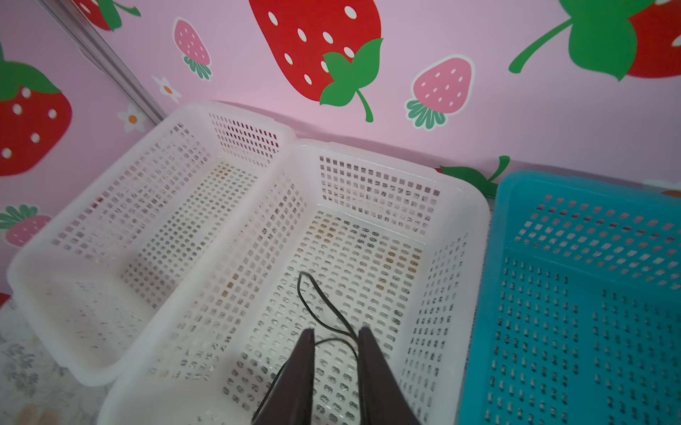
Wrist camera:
Operator: How far is the teal basket at <575, 349> from my fingertips, in centimeters?
Robot: 32.1
Operator: How far is the white basket at <355, 216> from my fingertips, in centimeters?
Robot: 28.1
